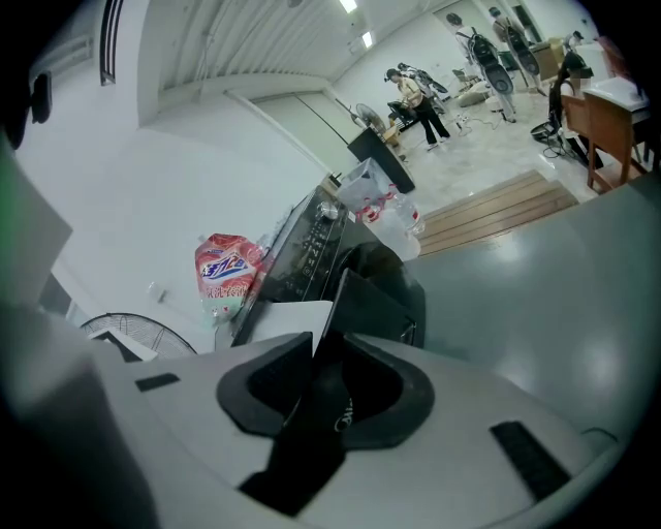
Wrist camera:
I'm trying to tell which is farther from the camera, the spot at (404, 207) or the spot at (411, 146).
the spot at (411, 146)

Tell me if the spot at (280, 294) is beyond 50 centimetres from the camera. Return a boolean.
false

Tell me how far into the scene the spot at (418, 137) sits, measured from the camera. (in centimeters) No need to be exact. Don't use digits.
two hundred eighty-four centimetres

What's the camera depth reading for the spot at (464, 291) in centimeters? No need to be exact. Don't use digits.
sixty-nine centimetres

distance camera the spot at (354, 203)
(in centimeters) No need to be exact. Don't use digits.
one hundred sixty-five centimetres

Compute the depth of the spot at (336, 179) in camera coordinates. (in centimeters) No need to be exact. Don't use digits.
one hundred eighty-one centimetres

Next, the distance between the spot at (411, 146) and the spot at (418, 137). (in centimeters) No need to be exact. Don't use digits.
thirty-six centimetres

